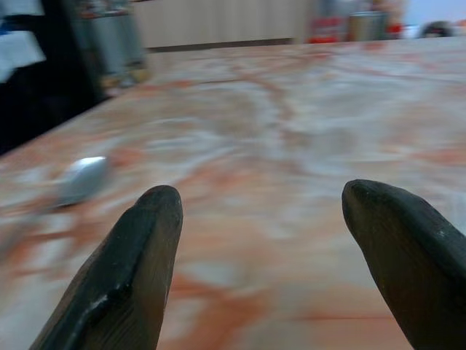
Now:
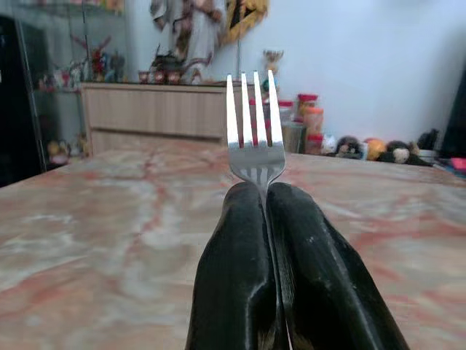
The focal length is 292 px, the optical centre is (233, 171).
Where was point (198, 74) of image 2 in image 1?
out of view
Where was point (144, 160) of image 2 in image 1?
[228, 64]
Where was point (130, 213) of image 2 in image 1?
[253, 108]
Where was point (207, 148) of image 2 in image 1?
[285, 47]
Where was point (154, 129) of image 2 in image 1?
[216, 39]
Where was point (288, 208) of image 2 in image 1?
on the gripper
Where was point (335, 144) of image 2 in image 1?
[417, 34]
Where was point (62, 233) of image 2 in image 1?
[198, 131]
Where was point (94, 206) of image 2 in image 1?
[210, 107]
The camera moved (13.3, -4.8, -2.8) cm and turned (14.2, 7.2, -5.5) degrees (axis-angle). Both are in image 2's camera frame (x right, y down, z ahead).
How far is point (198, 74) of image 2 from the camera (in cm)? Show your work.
Match in image 1: out of view, so can't triangulate
Estimated depth ~ 121.6 cm
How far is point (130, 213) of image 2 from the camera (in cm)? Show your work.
Match in image 1: (253, 108)
Lens distortion: small
Corrected for the turn = (253, 108) rotated by (-14.2, -7.2, 5.5) degrees = (218, 182)
Shift in x = 218 - 130 = 88 px
Pixels from centre = 218 - 233 = -15 px
Depth = (focal length * move right - pixels from centre * move ahead) / shift = (292 * 13.3 - (-15) * (-2.8)) / 88 = (3883.6 - 42) / 88 = 3841.6 / 88 = 43.7 cm
